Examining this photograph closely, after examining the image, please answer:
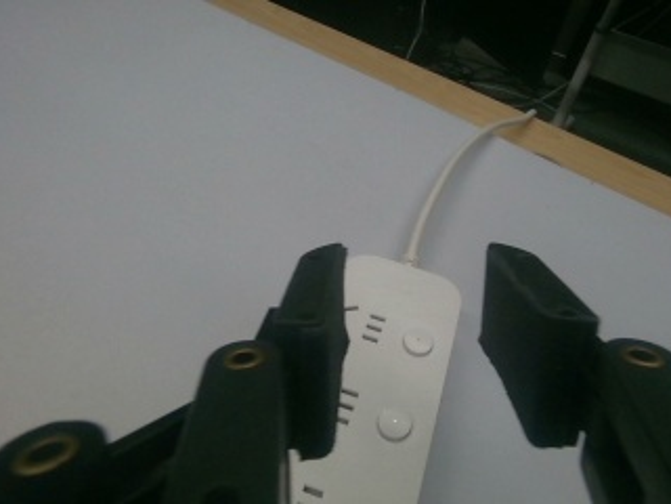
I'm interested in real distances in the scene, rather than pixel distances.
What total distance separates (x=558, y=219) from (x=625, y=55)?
1.37 m

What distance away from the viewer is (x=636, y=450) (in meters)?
0.05

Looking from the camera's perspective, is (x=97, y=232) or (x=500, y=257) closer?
(x=500, y=257)

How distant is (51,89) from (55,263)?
206 mm

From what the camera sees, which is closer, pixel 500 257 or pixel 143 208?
pixel 500 257

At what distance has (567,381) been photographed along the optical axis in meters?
0.07

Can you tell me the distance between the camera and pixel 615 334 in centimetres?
26.4

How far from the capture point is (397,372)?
0.673 ft

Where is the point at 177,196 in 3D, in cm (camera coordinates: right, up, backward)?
(-10.8, 3.8, -32.1)

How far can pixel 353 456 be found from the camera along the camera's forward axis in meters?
0.18

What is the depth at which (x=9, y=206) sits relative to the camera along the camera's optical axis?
30.3cm

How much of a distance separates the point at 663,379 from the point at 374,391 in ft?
0.48

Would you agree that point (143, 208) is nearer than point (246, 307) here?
No

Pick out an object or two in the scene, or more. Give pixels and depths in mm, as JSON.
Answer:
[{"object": "power strip", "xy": [393, 387], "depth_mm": 200}]

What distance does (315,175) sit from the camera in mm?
347

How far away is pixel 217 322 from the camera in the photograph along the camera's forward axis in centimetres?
25.5

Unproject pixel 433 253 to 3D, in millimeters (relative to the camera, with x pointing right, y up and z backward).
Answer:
(65, -1, -300)

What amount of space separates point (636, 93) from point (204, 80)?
1.61 meters
